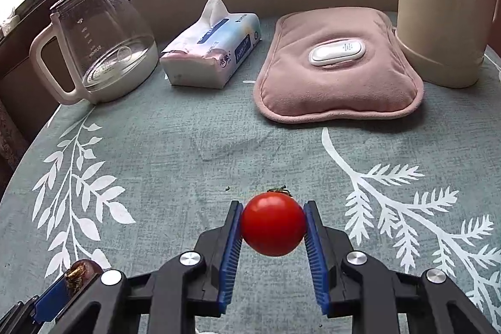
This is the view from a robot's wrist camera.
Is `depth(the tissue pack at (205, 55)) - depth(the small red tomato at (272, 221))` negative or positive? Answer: positive
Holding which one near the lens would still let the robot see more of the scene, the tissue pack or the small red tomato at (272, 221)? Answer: the small red tomato
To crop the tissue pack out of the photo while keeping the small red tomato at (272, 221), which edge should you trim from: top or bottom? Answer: top
